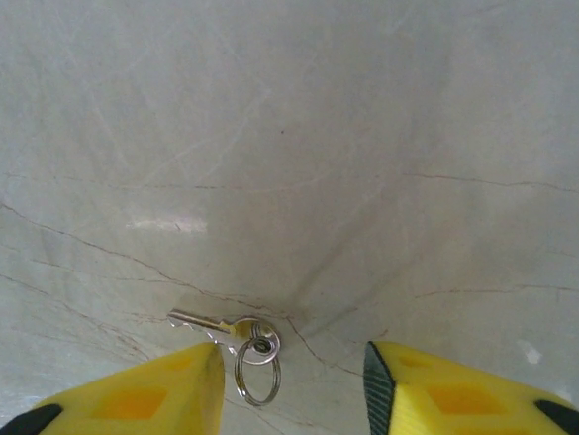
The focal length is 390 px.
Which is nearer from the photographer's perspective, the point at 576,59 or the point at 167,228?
the point at 576,59

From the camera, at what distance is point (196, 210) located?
0.088 metres

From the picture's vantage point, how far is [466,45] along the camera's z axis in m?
0.066

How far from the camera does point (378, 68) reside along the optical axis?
0.229 ft

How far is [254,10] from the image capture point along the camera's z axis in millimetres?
69

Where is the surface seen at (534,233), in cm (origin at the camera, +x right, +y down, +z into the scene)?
(4.9, 0.3, 7.7)

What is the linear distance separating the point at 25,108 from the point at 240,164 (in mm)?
50

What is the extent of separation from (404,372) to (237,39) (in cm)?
7.0

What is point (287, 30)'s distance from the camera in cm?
6.9

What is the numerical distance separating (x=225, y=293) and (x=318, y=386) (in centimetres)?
3.7

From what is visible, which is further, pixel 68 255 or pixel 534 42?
pixel 68 255

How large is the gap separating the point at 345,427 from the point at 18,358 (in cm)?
10.4

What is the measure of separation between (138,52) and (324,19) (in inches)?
1.45

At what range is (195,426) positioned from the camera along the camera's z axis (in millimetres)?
70

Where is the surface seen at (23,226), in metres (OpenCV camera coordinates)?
(-0.069, 0.002, 0.099)

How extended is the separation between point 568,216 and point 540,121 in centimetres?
2.0

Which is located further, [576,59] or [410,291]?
[410,291]

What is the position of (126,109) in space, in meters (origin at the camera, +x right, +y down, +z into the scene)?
(-0.034, -0.023, 0.081)

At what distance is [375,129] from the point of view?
74 mm

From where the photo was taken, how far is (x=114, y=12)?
0.073 metres

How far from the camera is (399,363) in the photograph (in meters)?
0.078
